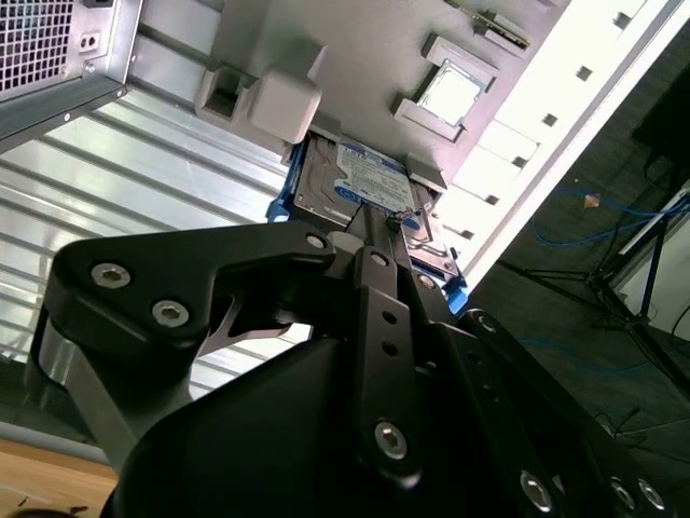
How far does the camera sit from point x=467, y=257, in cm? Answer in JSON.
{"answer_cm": 42}

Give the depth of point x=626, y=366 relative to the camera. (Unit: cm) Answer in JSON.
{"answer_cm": 164}

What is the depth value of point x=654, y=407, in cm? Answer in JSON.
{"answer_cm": 177}

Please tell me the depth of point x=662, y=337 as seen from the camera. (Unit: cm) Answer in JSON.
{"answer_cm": 141}

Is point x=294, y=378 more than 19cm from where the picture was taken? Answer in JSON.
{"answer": false}

